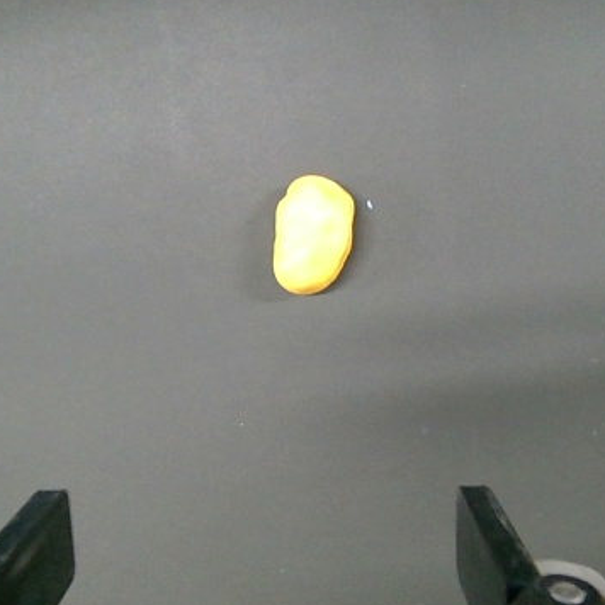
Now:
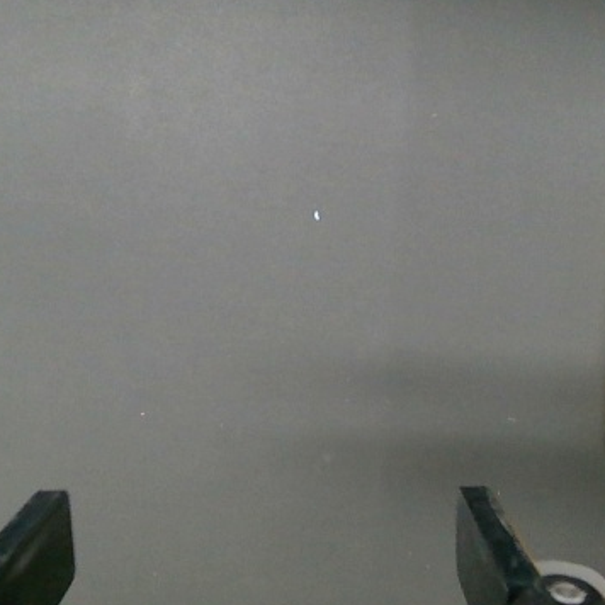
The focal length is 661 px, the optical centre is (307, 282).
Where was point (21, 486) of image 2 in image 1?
[143, 513]
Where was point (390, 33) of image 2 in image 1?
[405, 15]
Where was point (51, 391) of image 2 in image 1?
[154, 419]
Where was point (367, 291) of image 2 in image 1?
[432, 266]
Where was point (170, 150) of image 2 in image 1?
[220, 171]
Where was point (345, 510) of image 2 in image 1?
[451, 477]
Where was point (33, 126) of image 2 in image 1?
[87, 176]
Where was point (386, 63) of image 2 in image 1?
[408, 45]
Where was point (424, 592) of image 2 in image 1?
[541, 539]
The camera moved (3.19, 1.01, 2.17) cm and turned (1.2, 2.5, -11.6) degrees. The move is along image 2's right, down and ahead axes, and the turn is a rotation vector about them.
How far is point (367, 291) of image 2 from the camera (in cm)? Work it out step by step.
In image 1: (432, 266)
Lens distortion: small
Corrected for the turn = (432, 266) rotated by (-1.2, -2.5, 11.6) degrees = (402, 302)
Shift in x = 402 - 367 = 35 px
Pixels from centre = 402 - 307 = 95 px
Depth = (focal length * move right - pixels from centre * move ahead) / shift = (661 * 3.19 - 95 * 2.17) / 35 = (2108.59 - 206.15) / 35 = 1902.44 / 35 = 54.4 cm
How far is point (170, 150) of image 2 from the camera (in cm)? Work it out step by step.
In image 1: (220, 171)
Lens distortion: small
Corrected for the turn = (220, 171) rotated by (-1.2, -2.5, 11.6) degrees = (214, 166)
Shift in x = 214 - 170 = 44 px
Pixels from centre = 214 - 307 = -93 px
Depth = (focal length * move right - pixels from centre * move ahead) / shift = (661 * 3.19 - (-93) * 2.17) / 44 = (2108.59 - (-201.81)) / 44 = 2310.4 / 44 = 52.5 cm
